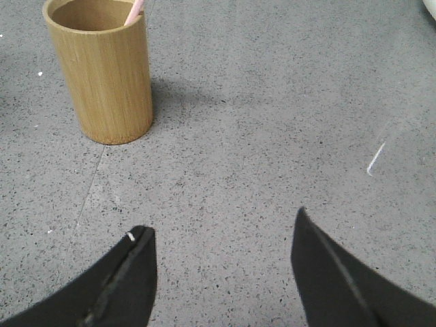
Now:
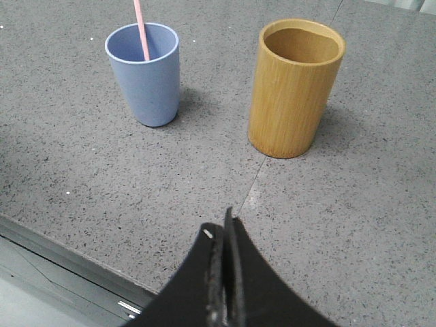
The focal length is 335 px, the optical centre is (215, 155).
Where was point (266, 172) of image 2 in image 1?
[106, 162]
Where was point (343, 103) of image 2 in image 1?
[179, 73]
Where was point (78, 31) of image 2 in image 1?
out of view
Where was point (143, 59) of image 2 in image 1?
out of view
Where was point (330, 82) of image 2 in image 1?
[138, 49]
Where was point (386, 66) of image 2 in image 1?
[215, 31]
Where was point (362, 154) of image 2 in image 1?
[204, 120]
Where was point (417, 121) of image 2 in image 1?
[249, 77]
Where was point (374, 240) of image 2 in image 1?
[226, 199]
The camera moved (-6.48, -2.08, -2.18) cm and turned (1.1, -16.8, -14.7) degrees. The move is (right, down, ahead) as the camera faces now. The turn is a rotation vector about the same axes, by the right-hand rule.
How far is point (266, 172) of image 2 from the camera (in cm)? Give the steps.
Same point in image 1: (106, 162)
Lens distortion: small
With the camera's turn undone = (106, 162) rotated by (-1.1, 16.8, 14.7) degrees = (208, 154)
Parallax in x = 208 − 266 = -58 px
Pixels from centre = 208 − 215 = -7 px
Depth = (focal length × move right − pixels from centre × move ahead) ÷ parallax = (335 × (-6.48) − (-7) × (-2.18)) ÷ (-58) = (-2170.8 − 15.26) ÷ (-58) = -2186.06 ÷ (-58) = 37.7 cm
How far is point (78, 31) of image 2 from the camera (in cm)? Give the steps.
Same point in image 1: out of view, so can't triangulate
Depth by eye ≈ 57.5 cm
